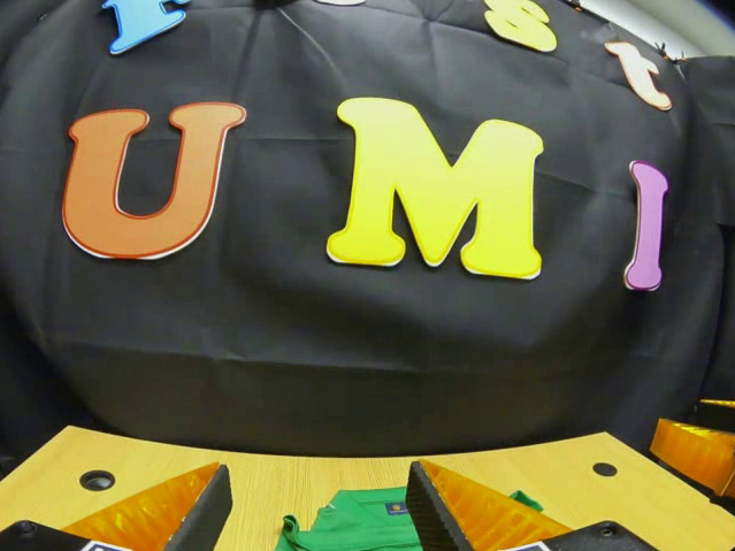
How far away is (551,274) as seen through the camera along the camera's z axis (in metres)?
0.531

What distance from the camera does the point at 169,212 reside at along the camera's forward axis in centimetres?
46.6

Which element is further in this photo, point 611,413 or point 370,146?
point 611,413

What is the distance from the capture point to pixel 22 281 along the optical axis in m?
0.396

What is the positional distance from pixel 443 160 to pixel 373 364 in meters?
0.350

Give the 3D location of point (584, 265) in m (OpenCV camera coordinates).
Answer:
(0.365, -0.032, 0.542)

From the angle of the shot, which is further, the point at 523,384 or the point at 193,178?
the point at 523,384

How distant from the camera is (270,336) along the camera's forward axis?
47.6 cm

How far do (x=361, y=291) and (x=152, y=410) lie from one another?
1.246 ft

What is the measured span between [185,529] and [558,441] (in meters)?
0.715

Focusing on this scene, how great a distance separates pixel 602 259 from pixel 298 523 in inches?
25.04

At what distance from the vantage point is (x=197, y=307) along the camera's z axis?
1.525 feet

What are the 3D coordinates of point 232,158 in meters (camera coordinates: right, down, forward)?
(-0.187, -0.199, 0.485)

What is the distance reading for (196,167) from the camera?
0.476 metres

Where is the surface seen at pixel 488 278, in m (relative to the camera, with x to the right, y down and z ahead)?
(0.176, 0.002, 0.516)

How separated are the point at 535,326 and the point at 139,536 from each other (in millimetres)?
571

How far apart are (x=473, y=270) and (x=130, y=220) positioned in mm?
502

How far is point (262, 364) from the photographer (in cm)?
47.4

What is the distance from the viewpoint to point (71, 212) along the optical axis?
43.0 cm

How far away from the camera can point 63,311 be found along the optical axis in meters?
0.421

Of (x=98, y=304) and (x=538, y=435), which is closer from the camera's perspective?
(x=98, y=304)
